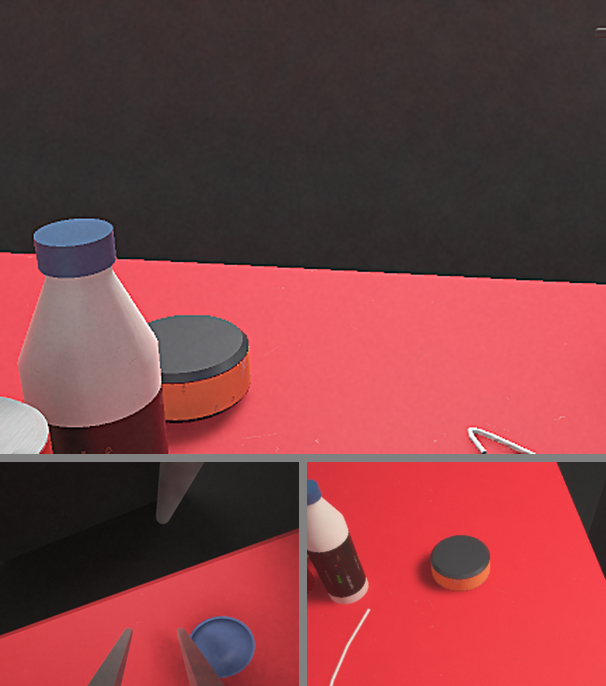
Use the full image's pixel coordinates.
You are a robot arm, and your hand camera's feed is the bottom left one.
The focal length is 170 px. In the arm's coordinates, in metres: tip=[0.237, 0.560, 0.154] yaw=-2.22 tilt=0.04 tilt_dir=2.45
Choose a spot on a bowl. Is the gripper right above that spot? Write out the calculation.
Bowl: at (225, 644)
Going straight down, the gripper lands at: (154, 603)
Offset right in the image ≈ 0.098 m
Offset up in the image ≈ -0.059 m
Image right, in the arm's axes = (cos(yaw), sin(yaw)) = (cos(-2.22), sin(-2.22)) = (-0.605, -0.797)
Image up, in the arm's axes = (-sin(yaw), cos(yaw)) = (0.797, -0.605)
Move = offset right × image right + offset up × image up = 0.098 × (-0.605, -0.797) + (-0.059) × (0.797, -0.605) = (-0.106, -0.042) m
Goal = tip + move = (0.237, 0.560) + (-0.106, -0.042) = (0.131, 0.518) m
Length of the move = √((-0.106)² + (-0.042)²) = 0.114 m
Lined up (within 0.02 m)? 0.114 ≥ 0.02, so no
